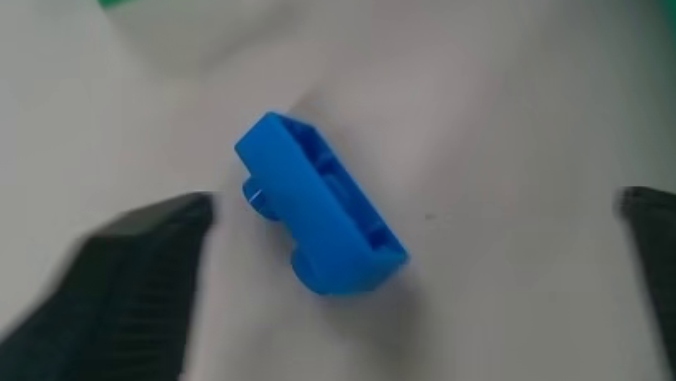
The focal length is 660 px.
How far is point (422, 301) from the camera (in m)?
0.12
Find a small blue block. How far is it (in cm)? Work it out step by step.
Position in the image: (301, 187)
Endpoints: (252, 128), (371, 290)
Size in the image = √((371 - 252)² + (290 - 128)²) = 201 px
True size ≈ 3.4 cm
Depth = focal length · true size / size in the image = 660 · 3.4 / 201 = 11.2 cm
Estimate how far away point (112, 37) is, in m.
0.14
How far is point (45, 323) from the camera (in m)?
0.06
